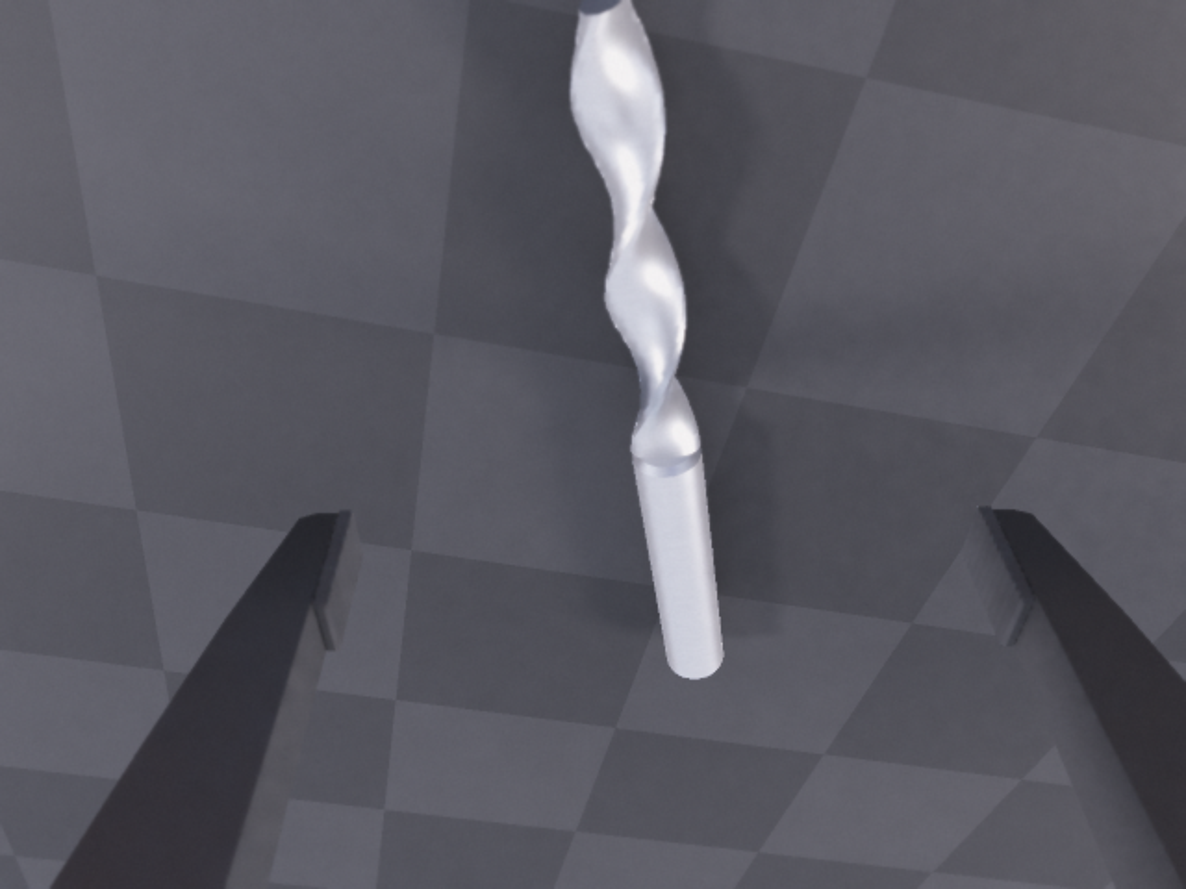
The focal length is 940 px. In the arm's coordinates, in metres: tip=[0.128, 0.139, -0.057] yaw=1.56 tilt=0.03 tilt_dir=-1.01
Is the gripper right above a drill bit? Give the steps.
Drill bit: pixel (649, 325)
Where the gripper would land: (658, 424)
Gap right in the image ~ -0.002 m
Gap up in the image ~ 0.016 m
Image right, in the arm's axes = (cos(yaw), sin(yaw)) = (cos(1.56), sin(1.56)) = (0.011, 1.000)
Image up, in the arm's axes = (-sin(yaw), cos(yaw)) = (-1.000, 0.011)
Move = gap right * image right + gap up * image up = -0.002 * (0.011, 1.000) + 0.016 * (-1.000, 0.011) = (-0.016, -0.002) m
New position = tip + move = (0.128, 0.139) + (-0.016, -0.002) = (0.112, 0.137) m
Length of the move = sqrt((-0.016)**2 + (-0.002)**2) = 0.016 m
Lined up (within 0.02 m)? 0.016 < 0.02, so yes
